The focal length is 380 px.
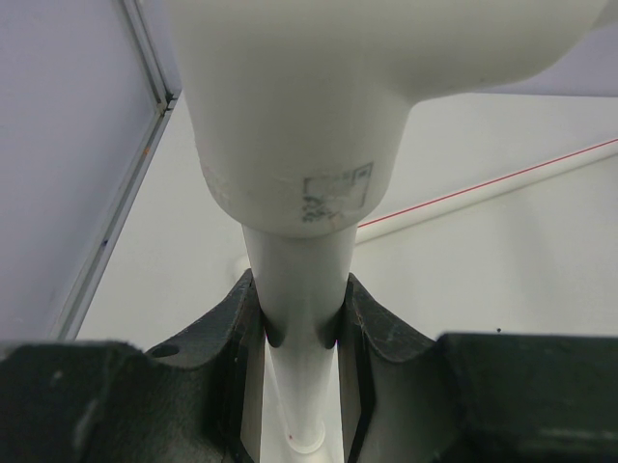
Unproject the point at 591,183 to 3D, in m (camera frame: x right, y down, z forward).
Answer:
(0.398, -0.071, 0.530)

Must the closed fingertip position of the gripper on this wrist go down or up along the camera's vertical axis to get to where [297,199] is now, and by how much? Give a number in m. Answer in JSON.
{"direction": "up", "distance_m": 0.025}

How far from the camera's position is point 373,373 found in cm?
6.4

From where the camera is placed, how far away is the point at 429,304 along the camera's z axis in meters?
0.429

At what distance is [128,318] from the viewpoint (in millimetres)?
424

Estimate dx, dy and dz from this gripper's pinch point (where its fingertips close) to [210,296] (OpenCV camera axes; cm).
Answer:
(-11.1, 5.5, 29.0)

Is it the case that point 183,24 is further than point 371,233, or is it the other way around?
point 371,233

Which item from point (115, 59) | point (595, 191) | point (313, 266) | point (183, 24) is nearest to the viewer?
point (183, 24)

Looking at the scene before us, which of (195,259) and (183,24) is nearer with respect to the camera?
(183,24)

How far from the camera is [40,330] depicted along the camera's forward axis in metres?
0.444

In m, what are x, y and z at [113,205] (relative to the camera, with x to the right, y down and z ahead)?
(-0.294, -0.042, 0.564)

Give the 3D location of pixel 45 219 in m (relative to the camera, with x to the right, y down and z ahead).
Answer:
(-0.314, -0.017, 0.446)

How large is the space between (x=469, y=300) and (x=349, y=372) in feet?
1.239

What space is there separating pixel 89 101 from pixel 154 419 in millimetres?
578

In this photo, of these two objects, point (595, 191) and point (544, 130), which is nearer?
point (595, 191)

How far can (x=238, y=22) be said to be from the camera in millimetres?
49

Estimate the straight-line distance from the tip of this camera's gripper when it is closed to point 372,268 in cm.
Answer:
31.9

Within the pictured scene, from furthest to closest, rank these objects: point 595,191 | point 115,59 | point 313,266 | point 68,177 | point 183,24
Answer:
point 115,59 > point 595,191 > point 68,177 > point 313,266 > point 183,24

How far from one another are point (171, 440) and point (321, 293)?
0.058m

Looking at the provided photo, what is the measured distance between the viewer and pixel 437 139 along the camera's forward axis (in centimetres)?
58.9

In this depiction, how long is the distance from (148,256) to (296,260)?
0.431 metres

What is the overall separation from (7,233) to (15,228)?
1.1 centimetres

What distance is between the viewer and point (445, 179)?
539 millimetres

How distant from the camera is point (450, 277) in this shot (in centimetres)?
44.8

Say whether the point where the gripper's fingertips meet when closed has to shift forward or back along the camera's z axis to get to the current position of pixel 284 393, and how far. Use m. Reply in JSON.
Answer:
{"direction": "forward", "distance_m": 0.023}

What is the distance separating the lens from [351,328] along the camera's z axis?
0.091 m

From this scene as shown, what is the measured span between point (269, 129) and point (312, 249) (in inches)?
1.34
